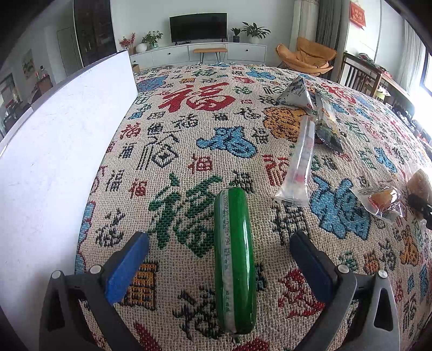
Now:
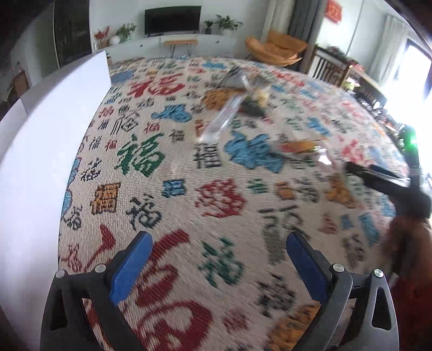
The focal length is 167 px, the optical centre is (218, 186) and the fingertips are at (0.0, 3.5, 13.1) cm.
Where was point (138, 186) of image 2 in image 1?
[189, 274]
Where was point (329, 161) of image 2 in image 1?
[402, 211]
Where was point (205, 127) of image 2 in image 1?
[278, 168]
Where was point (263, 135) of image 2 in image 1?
[345, 180]
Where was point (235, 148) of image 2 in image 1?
[321, 205]
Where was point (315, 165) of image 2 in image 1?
[393, 220]
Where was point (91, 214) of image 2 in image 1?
[117, 304]
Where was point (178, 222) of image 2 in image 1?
[256, 330]
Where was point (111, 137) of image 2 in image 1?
[138, 175]
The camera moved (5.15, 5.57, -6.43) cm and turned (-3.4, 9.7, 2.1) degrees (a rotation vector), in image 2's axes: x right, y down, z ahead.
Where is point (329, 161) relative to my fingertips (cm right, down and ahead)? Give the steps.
Match in image 1: (402, 211)
Lens distortion: too large to triangulate
Depth ≈ 22.7 cm
Right of the camera ≈ 18.2 cm
Down from the camera ≈ -4.1 cm
Offset = (right, down, depth) - fingertips = (18.2, -4.1, 22.7) - (0.0, 3.5, 13.1) = (18.2, -7.6, 9.6) cm
If I closed now, would that point be between the fingertips? no
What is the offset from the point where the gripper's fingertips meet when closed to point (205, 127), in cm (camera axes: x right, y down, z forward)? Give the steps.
Match in image 1: (278, 168)
Lens distortion: too large to triangulate
Depth ≈ 23.1 cm
Right of the camera ≈ -1.9 cm
Down from the camera ≈ -8.6 cm
Offset = (right, down, depth) - fingertips = (-1.9, -8.6, 23.1) - (0.0, 3.5, 13.1) = (-1.9, -12.1, 10.0) cm
If I closed now, would that point be between the fingertips? no
